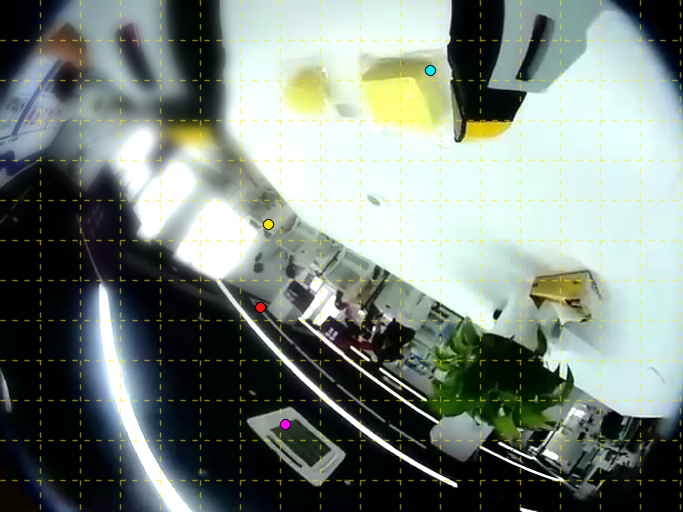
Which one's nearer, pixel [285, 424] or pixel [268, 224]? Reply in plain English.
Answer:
Between pixel [268, 224] and pixel [285, 424], the nearer to the camera turns out to be pixel [285, 424].
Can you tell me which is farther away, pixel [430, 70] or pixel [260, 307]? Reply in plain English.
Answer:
Of pixel [430, 70] and pixel [260, 307], the one with the larger depth is pixel [260, 307].
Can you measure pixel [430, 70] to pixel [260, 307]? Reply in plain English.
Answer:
Pixel [430, 70] and pixel [260, 307] are 7.00 meters apart.
